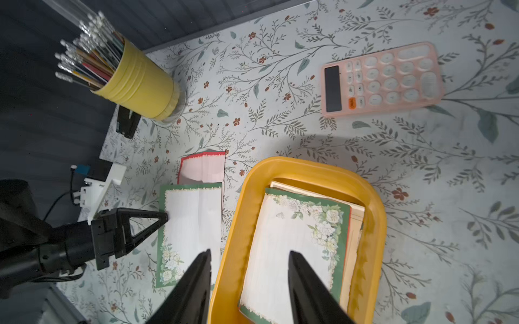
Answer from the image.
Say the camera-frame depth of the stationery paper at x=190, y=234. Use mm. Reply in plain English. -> The stationery paper at x=190, y=234 appears at a camera distance of 353 mm.
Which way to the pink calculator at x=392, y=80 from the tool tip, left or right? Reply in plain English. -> Relative to the gripper, the pink calculator at x=392, y=80 is on the right.
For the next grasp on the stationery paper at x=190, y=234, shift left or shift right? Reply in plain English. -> With respect to the fingers, the stationery paper at x=190, y=234 is located on the left.
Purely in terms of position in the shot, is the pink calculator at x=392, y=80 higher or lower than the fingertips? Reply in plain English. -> The pink calculator at x=392, y=80 is higher in the shot.
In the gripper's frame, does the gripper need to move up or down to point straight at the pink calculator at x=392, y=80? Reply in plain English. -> For pointing at the pink calculator at x=392, y=80, the required vertical shift in the gripper's own frame is up.
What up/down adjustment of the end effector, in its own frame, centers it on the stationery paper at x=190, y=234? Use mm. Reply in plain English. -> The gripper's vertical error to the stationery paper at x=190, y=234, expressed in its own frame, is 191 mm down.
